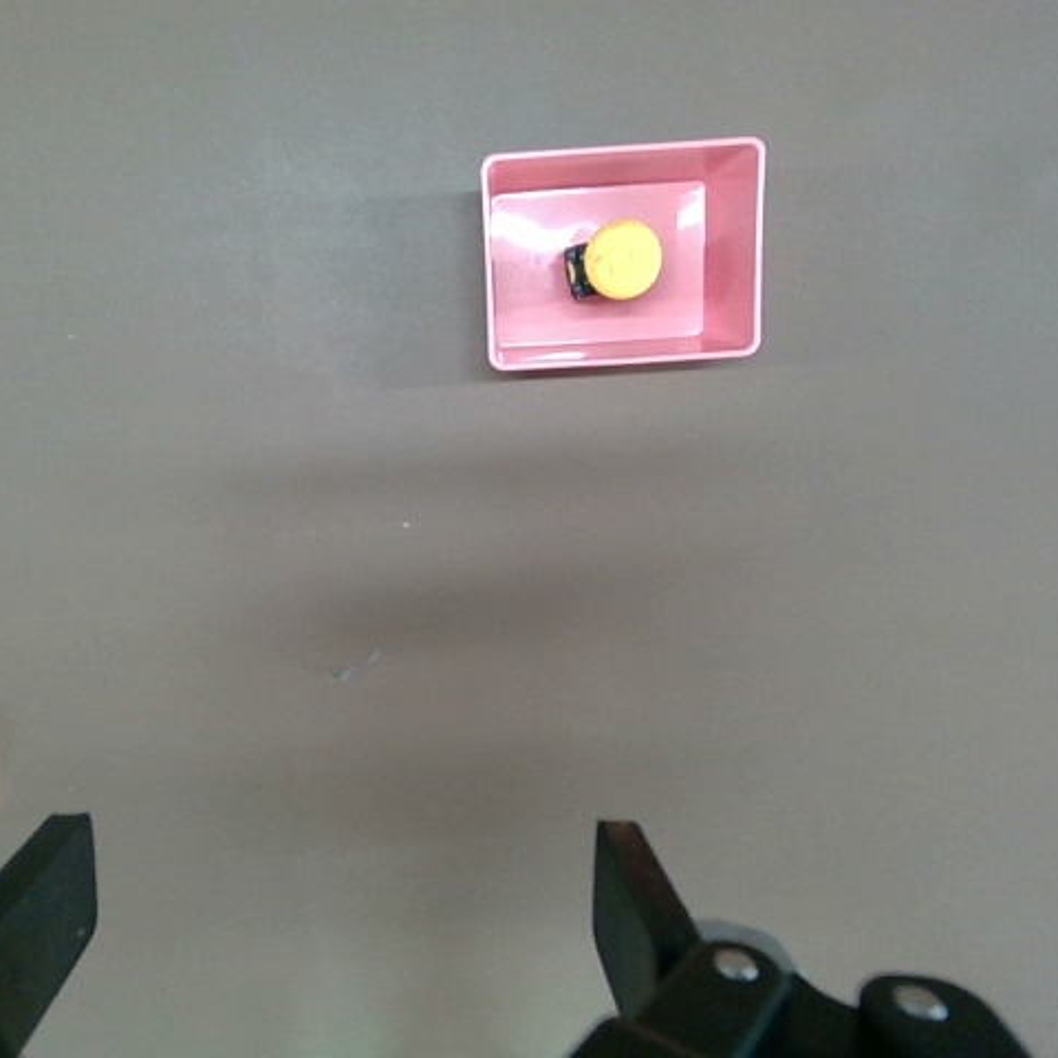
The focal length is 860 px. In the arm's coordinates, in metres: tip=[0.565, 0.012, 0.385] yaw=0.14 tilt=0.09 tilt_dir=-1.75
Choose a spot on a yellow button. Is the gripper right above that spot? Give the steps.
Yellow button: pixel (627, 252)
Where the gripper would land: (403, 501)
Error right in the image ≈ 0.118 m
Error up in the image ≈ 0.142 m
Image right, in the arm's axes = (cos(yaw), sin(yaw)) = (cos(0.14), sin(0.14)) = (0.990, 0.140)
Image up, in the arm's axes = (-sin(yaw), cos(yaw)) = (-0.140, 0.990)
Move = error right · image right + error up · image up = 0.118 · (0.990, 0.140) + 0.142 · (-0.140, 0.990) = (0.097, 0.157) m
New position = tip + move = (0.565, 0.012) + (0.097, 0.157) = (0.662, 0.169) m
Distance to move = √(0.097² + 0.157²) = 0.185 m
Lined up (within 0.02 m)? 0.185 ≥ 0.02, so no
